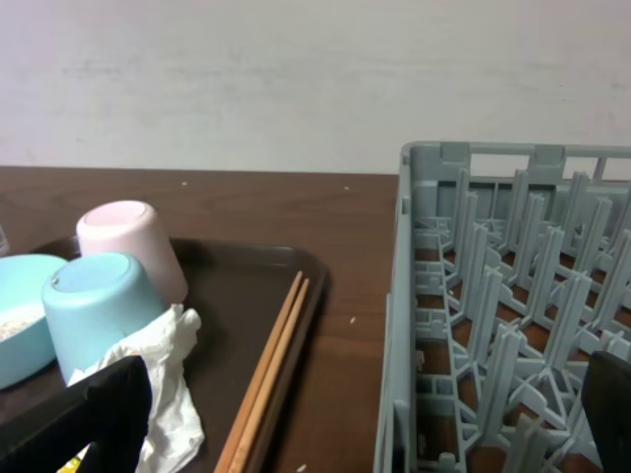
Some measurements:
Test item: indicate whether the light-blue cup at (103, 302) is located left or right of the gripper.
left

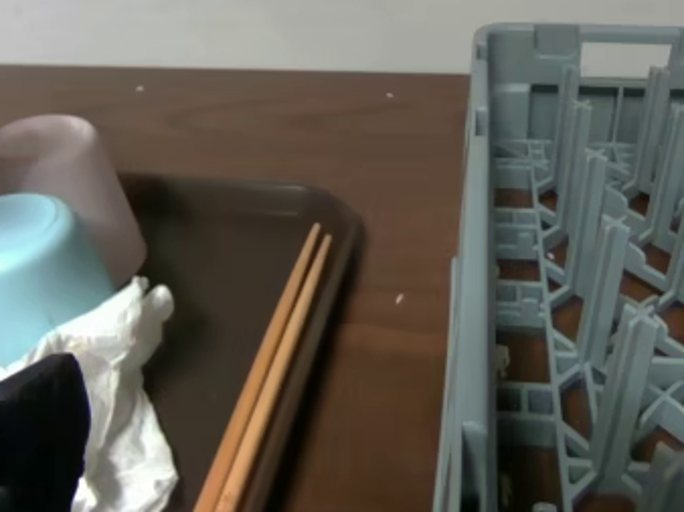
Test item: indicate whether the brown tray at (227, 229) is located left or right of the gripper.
left

